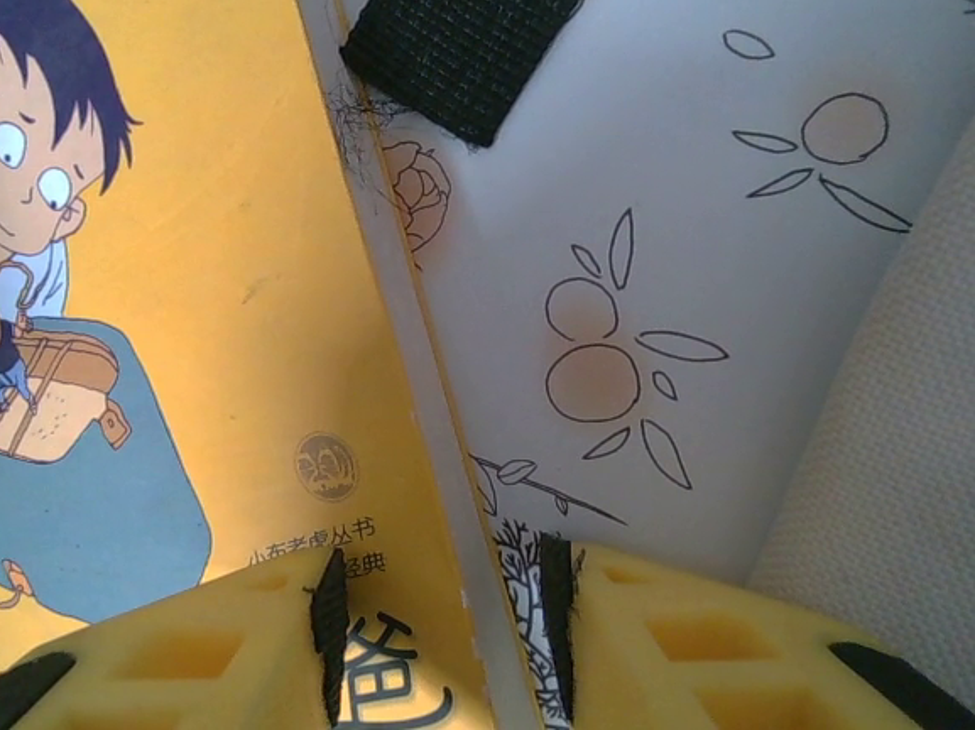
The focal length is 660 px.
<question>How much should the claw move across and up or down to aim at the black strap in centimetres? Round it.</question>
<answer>Right: 0 cm, up: 7 cm</answer>
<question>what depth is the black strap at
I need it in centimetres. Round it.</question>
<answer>Approximately 9 cm</answer>
